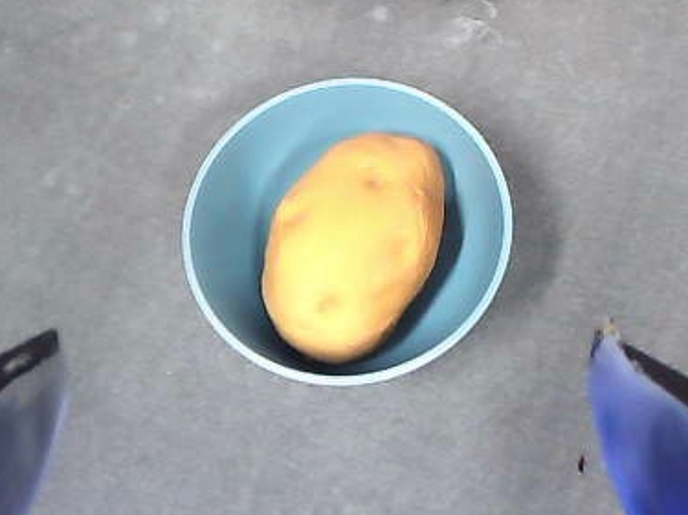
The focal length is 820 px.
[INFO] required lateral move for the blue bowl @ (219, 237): left
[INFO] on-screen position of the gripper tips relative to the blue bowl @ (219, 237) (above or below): below
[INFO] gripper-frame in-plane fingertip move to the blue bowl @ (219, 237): 1.7 in to the left and 2.4 in down
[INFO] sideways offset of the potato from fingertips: 0.4 in to the right
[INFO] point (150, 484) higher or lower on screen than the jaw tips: lower
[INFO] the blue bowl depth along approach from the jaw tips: 7.2 in
